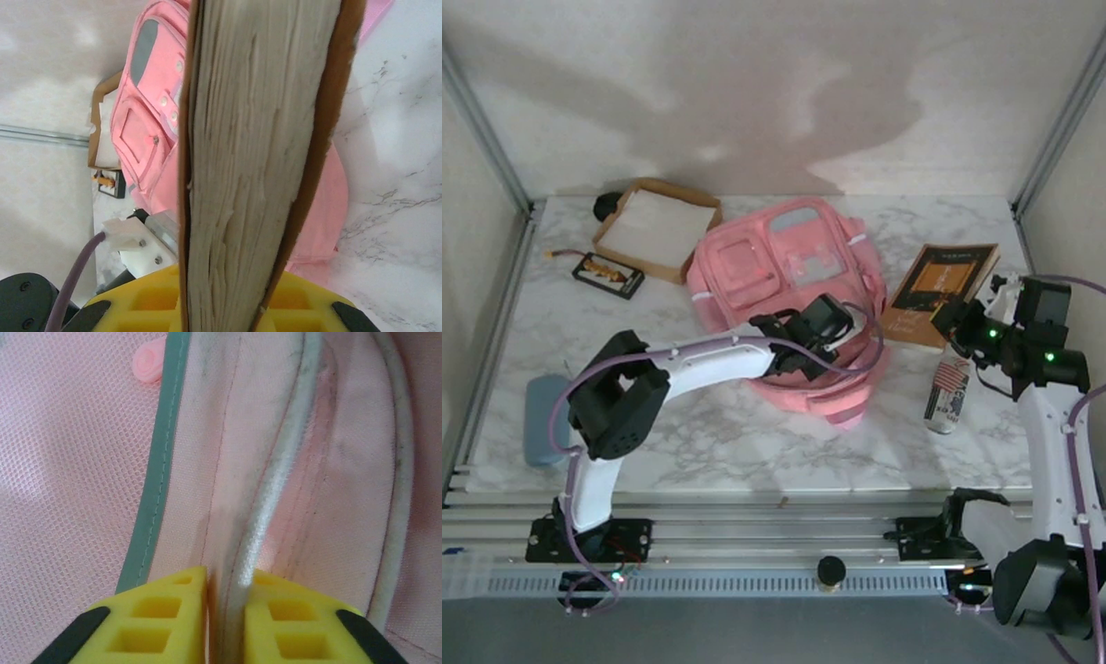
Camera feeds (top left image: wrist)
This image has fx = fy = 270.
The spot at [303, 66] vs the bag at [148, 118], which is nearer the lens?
the spot at [303, 66]
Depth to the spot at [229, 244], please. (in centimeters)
6.0 cm
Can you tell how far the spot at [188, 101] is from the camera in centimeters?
5.7 cm
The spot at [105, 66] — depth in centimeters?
66.0 cm
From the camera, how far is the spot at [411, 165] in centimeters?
23.8 cm
